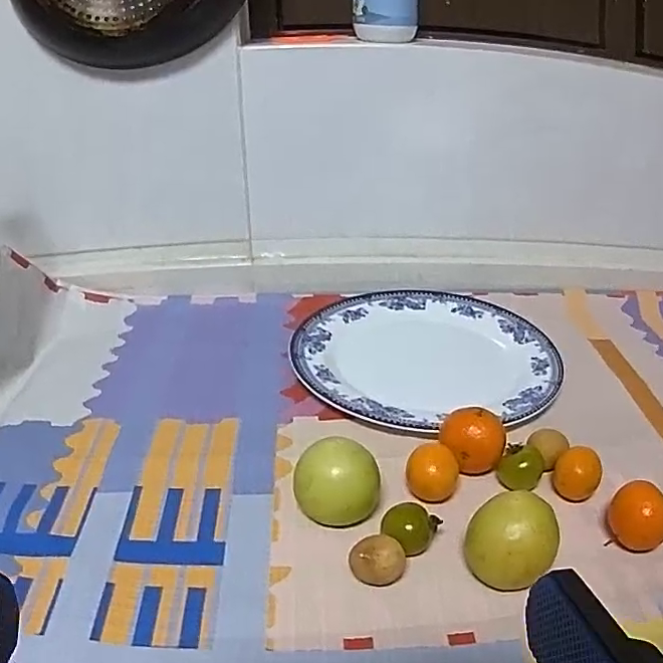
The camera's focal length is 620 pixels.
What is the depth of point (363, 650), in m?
0.27
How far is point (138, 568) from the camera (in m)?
0.32
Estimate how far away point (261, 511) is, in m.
0.36
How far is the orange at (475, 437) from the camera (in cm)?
37.7
